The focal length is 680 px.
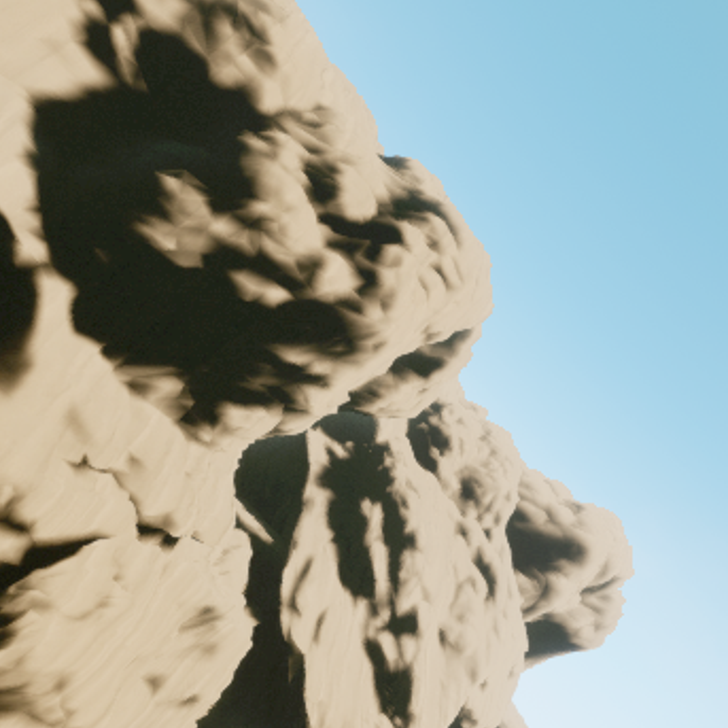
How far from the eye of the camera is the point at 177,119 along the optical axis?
31.9m

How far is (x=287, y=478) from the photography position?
1931 inches

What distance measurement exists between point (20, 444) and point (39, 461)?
82cm

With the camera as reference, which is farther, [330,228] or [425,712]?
[425,712]

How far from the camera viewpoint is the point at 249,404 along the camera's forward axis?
29072 millimetres

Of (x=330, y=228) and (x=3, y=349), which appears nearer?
(x=3, y=349)

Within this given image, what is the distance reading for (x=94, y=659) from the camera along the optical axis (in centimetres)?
2303

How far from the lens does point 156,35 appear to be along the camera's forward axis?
3151 cm

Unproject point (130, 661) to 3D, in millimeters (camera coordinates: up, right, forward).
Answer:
(-11457, -8899, 25463)

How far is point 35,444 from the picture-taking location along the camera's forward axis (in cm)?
2303

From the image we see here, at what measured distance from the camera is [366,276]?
29.9 meters

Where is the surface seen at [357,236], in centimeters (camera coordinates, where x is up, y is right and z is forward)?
(534, -17, 3038)

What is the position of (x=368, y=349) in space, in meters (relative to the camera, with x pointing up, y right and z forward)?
(0.50, 0.26, 29.54)

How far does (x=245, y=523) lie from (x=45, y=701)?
20.4 m

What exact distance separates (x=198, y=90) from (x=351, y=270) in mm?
10840

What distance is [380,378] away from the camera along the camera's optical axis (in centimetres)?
3717

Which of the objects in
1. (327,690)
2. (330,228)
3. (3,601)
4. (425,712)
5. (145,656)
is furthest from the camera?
(425,712)

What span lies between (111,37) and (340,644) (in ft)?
109

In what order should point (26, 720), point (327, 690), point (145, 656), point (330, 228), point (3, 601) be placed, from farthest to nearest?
1. point (327, 690)
2. point (330, 228)
3. point (145, 656)
4. point (26, 720)
5. point (3, 601)

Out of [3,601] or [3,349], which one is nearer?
[3,601]

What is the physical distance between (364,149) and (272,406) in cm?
1368

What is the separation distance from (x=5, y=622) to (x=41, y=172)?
49.6ft

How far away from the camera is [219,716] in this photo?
36.3m
